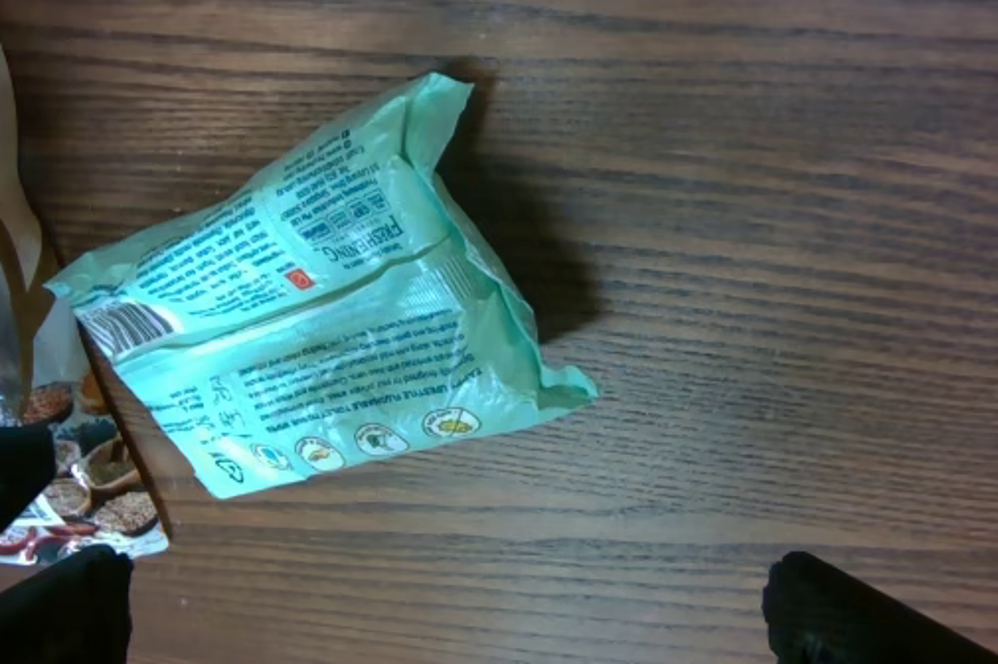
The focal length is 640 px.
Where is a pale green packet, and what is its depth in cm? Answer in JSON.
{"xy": [307, 319], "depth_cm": 13.9}
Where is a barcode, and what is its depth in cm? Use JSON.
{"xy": [123, 323], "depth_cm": 15.9}
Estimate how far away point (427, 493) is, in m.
0.190
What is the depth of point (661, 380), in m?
0.155
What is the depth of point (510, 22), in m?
0.124
